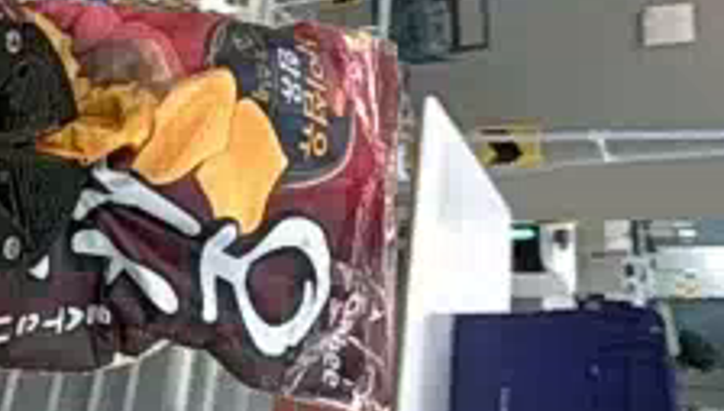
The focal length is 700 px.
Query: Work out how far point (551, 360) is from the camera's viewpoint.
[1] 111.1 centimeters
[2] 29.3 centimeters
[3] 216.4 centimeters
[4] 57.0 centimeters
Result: 1
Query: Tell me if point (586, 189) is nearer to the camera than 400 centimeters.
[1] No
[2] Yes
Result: 2
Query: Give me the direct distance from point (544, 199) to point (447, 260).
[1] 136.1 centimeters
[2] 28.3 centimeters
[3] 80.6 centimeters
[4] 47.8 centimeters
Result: 1
